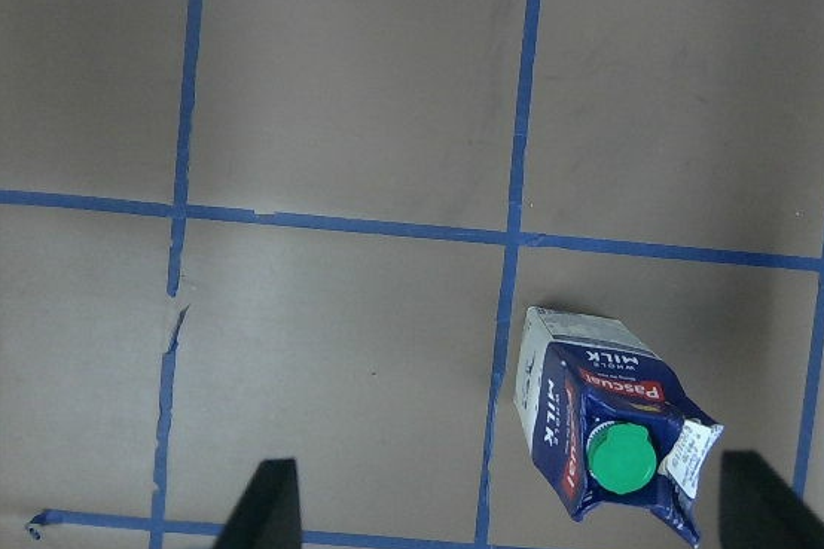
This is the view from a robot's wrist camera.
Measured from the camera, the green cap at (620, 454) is 0.32m away.
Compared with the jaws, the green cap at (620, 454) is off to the right.
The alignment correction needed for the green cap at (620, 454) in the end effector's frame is 0.07m right and 0.07m down.
